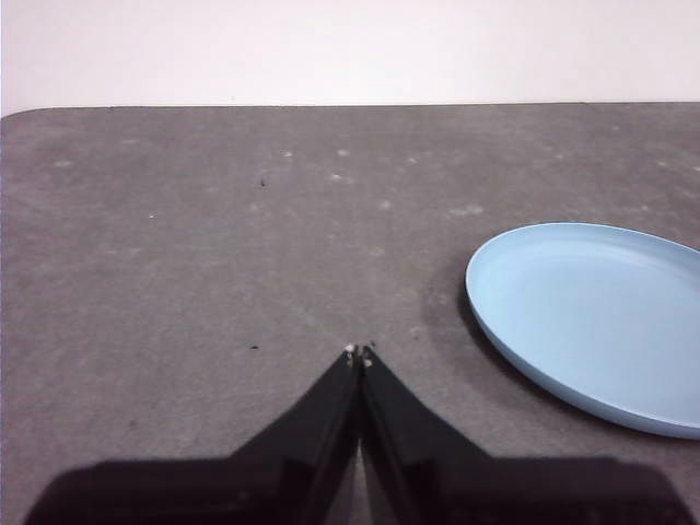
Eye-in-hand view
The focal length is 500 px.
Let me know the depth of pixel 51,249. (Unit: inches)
15.5
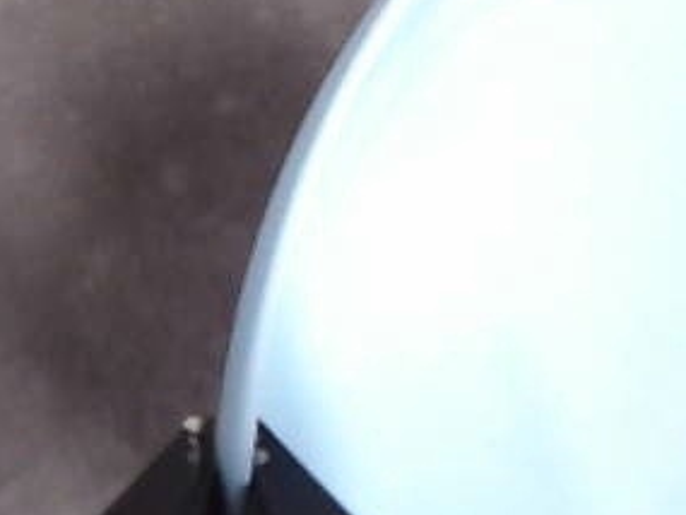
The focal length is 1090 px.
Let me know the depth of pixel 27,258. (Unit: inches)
13.7
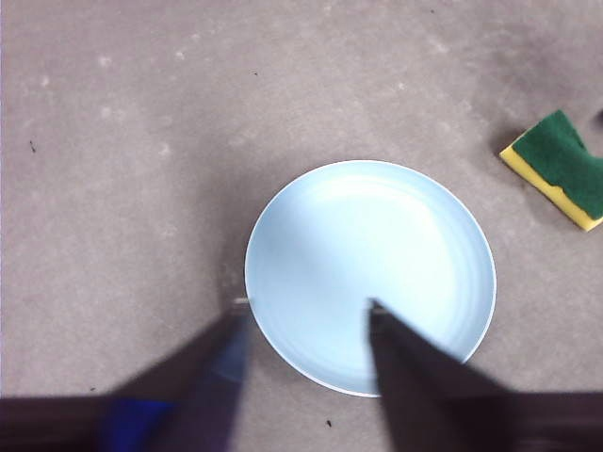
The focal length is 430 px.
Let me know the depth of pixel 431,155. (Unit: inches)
17.0
